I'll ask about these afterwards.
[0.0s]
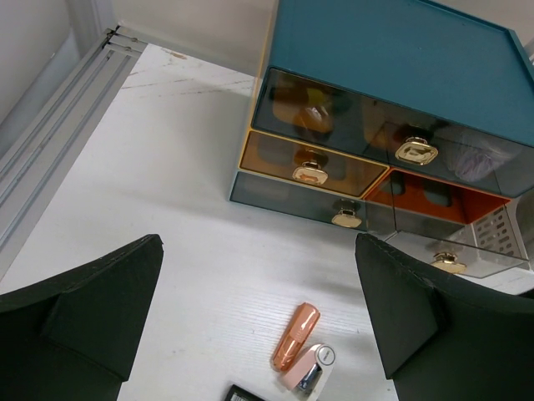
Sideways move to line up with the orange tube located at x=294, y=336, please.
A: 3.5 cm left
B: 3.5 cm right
B
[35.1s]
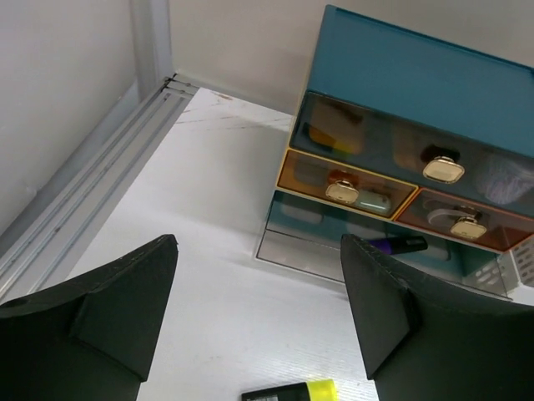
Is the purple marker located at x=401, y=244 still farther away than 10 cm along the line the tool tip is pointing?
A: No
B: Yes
B
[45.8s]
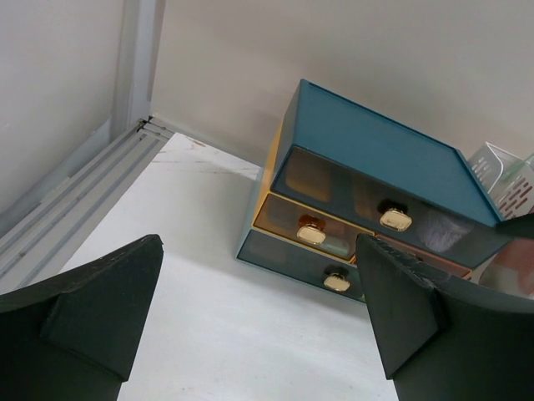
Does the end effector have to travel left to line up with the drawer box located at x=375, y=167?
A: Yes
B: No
B
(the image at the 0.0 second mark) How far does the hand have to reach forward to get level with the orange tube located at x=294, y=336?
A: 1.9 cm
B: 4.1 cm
B
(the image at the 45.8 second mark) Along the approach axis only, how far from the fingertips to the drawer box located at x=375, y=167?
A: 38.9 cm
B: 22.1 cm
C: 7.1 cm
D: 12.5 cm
B
